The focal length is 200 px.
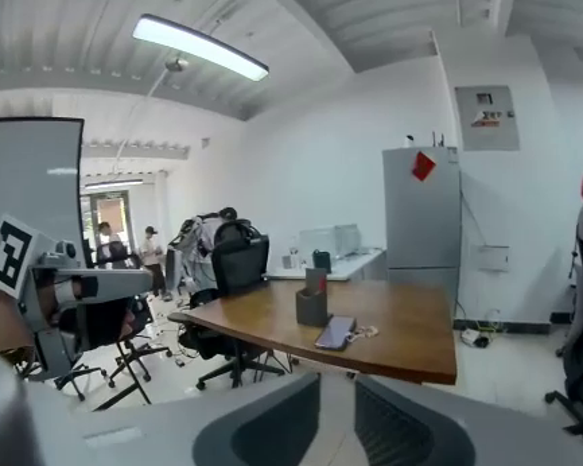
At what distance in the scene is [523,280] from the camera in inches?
38.62

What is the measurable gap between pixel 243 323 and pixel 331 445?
78.7 centimetres

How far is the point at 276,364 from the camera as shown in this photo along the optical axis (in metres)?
1.420

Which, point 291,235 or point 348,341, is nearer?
point 348,341

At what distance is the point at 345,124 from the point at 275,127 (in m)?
0.966

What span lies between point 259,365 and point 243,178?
2.504m

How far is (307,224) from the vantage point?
95.40 inches

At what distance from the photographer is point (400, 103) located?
67.75 inches

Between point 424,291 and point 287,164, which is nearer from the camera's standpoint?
point 424,291

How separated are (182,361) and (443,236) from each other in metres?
2.384

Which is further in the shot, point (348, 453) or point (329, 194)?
point (329, 194)

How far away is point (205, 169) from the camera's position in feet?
11.847

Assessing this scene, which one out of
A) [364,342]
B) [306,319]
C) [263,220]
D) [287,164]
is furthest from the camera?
[263,220]

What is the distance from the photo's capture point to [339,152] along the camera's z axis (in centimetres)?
213.8

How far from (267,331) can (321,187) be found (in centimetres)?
194.6

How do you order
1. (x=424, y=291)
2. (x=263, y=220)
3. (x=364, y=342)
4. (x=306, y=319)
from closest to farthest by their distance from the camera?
(x=364, y=342) < (x=306, y=319) < (x=424, y=291) < (x=263, y=220)

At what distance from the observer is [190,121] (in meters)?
3.010

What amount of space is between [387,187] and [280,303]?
1055mm

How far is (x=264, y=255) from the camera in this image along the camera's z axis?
135.8cm

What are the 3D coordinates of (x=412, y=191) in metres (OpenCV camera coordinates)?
(0.799, -0.308, 1.226)

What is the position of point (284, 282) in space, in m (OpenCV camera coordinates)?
(-0.043, 0.277, 1.141)

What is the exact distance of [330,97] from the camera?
216.7 centimetres

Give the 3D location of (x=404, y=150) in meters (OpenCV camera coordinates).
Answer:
(0.735, -0.597, 1.232)
